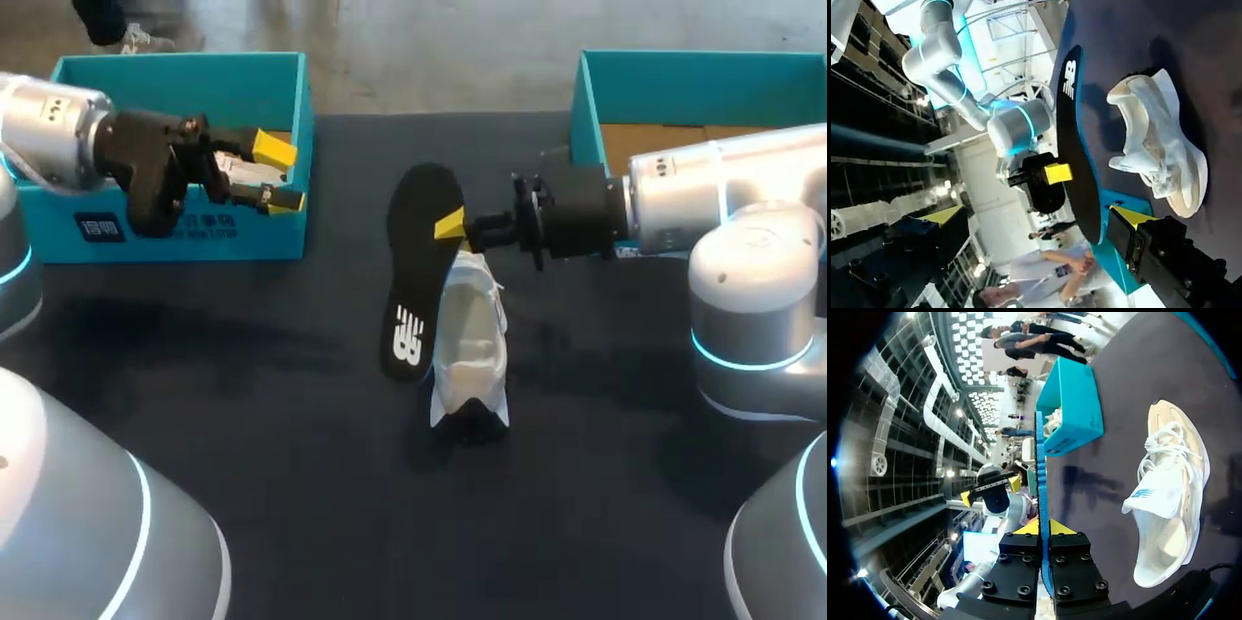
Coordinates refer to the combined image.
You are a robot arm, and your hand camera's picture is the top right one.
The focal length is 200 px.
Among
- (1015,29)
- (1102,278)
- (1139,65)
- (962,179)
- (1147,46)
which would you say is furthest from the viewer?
(962,179)

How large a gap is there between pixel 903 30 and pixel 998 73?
4108mm

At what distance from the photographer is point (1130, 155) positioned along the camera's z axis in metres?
0.265

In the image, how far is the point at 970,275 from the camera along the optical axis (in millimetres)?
6375

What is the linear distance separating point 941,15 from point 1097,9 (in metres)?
0.478

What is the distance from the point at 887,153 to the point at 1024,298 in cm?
550.6

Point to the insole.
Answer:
(1072,140)

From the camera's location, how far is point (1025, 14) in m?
2.886

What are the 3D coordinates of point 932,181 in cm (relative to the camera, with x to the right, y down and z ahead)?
(-386.4, 109.4, 656.9)

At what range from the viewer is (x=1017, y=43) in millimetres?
3388

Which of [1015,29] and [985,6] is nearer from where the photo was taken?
[985,6]

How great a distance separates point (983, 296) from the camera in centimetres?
98.0

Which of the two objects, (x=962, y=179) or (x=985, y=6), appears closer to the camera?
(x=985, y=6)

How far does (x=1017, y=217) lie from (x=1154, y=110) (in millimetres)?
7700

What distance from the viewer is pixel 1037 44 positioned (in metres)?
3.150

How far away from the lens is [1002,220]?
293.05 inches

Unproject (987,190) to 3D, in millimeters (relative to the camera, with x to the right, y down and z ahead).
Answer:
(-1890, 1436, 7347)

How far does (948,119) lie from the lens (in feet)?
22.735
